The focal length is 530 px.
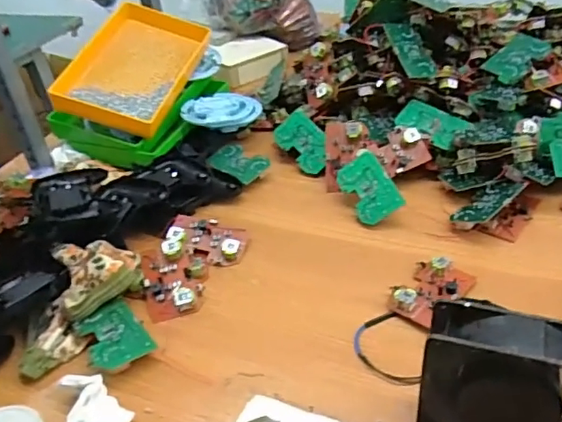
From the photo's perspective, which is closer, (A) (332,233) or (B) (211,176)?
(A) (332,233)

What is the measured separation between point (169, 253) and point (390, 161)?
304 millimetres

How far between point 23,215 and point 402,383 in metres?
0.49

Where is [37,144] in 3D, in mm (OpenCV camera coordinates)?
(-339, -91, 745)

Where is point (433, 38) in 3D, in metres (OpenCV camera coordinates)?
(0.221, -0.249, 0.783)

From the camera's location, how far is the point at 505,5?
2.780 ft

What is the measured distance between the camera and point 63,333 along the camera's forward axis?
0.51 metres

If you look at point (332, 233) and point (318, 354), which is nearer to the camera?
point (318, 354)

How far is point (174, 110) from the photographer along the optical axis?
0.80m

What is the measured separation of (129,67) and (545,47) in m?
0.60

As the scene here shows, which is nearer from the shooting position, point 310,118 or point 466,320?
point 466,320

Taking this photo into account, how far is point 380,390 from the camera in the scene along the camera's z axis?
45.1cm

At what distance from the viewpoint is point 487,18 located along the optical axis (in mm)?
851

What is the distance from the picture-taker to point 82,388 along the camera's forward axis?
455mm

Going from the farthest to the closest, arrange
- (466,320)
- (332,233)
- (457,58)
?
(457,58) → (332,233) → (466,320)

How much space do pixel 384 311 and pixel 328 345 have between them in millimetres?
68

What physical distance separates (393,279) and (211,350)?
20.0 centimetres

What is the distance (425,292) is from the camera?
52.8 cm

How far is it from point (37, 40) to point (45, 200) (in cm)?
92.8

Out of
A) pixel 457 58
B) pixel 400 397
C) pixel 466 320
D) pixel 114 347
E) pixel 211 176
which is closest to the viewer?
pixel 466 320

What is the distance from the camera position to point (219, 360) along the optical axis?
19.24 inches

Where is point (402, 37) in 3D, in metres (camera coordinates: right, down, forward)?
(0.167, -0.237, 0.741)

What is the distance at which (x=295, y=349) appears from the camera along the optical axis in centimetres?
49.4
